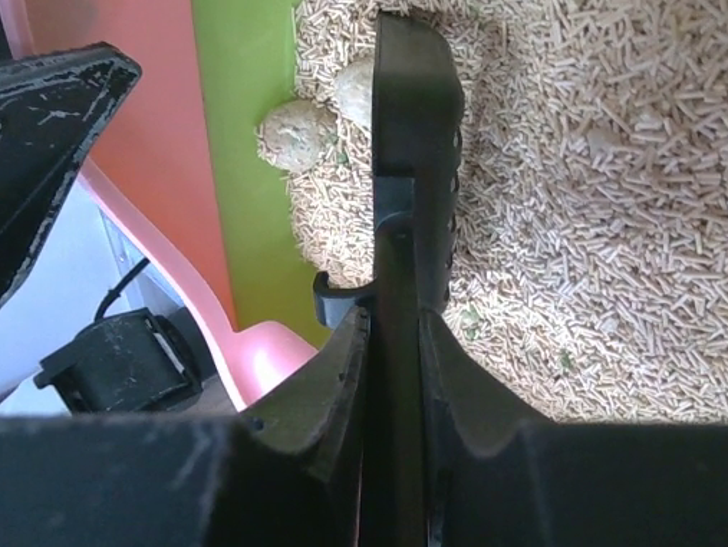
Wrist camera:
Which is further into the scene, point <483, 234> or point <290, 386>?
From the camera's viewpoint, the farther of point <483, 234> and point <290, 386> is point <483, 234>.

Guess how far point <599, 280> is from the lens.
In this image, the depth of point <599, 280> is roughly 17.8cm.

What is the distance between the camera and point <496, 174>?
The depth of point <496, 174> is 20.2cm.

